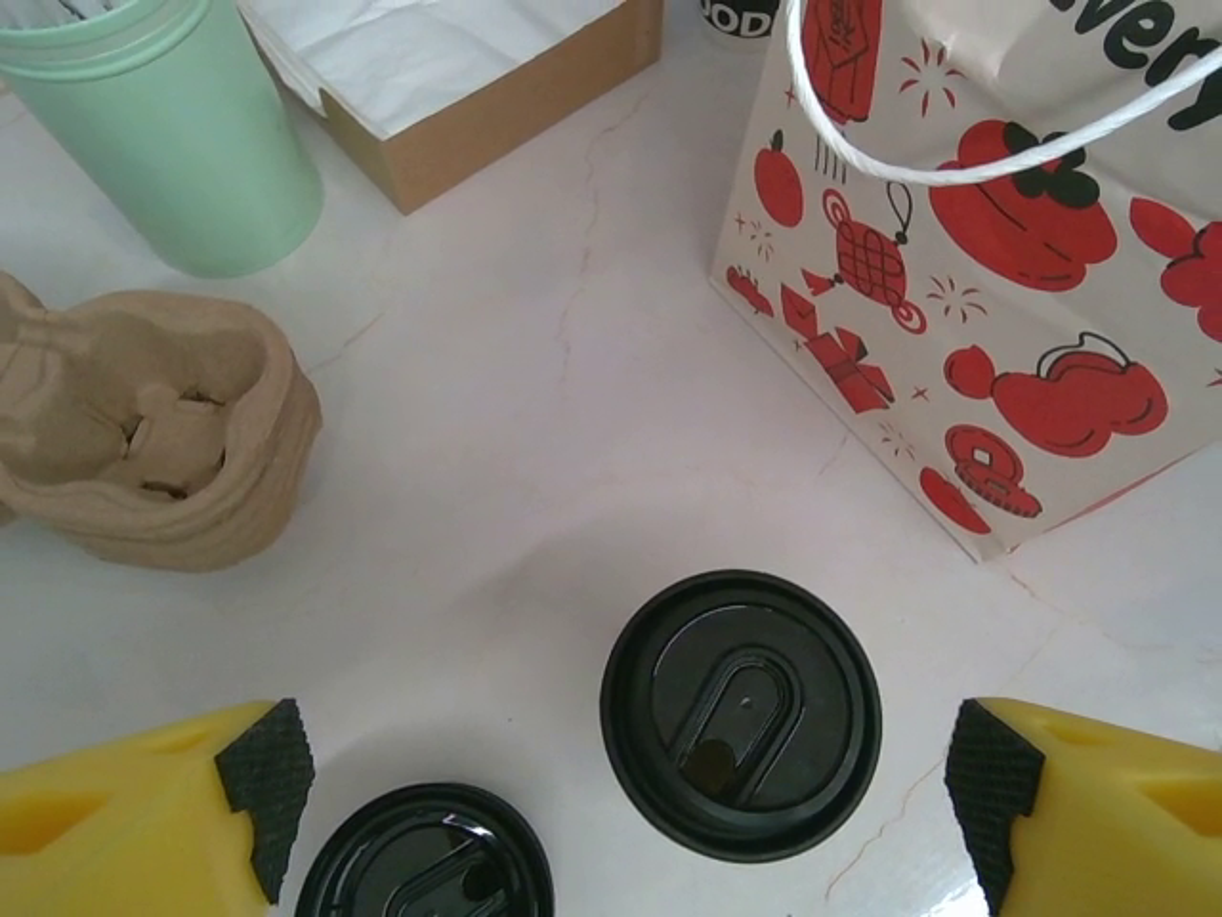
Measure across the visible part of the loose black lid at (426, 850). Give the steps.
Actual size ~ 8.1 cm
Edge pixels: (321, 850), (543, 850)
Size in pixels = 543 - 321 = 222 px
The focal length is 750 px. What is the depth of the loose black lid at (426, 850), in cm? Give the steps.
Distance from the camera = focal length * actual size / size in pixels = 750 * 8.1 / 222 = 27.4 cm
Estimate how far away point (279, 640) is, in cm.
35.1
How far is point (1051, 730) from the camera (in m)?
0.08
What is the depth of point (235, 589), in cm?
36.0
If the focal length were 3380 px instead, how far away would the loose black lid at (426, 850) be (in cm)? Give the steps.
Distance from the camera = focal length * actual size / size in pixels = 3380 * 8.1 / 222 = 123.3 cm
